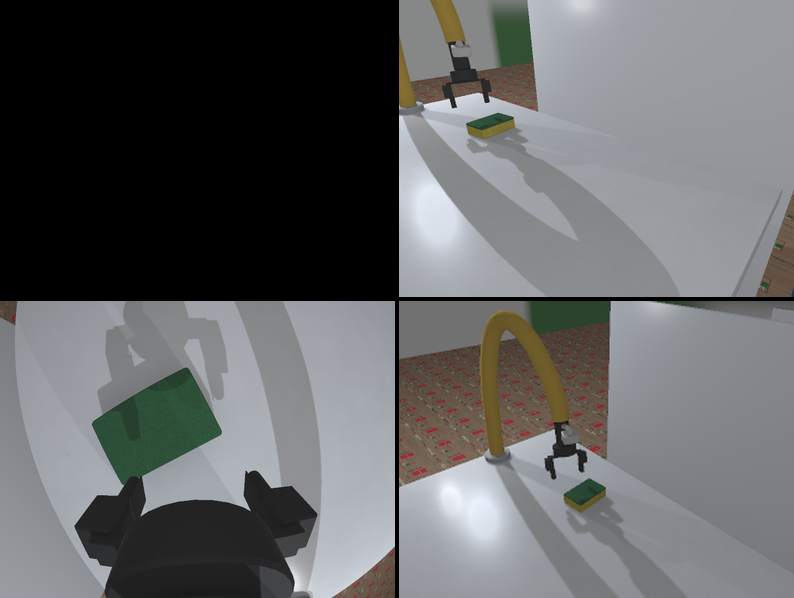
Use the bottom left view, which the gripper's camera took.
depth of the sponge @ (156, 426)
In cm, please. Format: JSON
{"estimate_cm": 17.5}
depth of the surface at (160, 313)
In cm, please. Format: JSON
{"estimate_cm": 19.3}
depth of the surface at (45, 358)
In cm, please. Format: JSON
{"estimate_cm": 19.3}
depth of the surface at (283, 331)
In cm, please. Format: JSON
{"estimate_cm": 19.7}
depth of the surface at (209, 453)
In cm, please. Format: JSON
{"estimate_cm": 21.2}
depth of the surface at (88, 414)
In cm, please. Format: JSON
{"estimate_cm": 20.4}
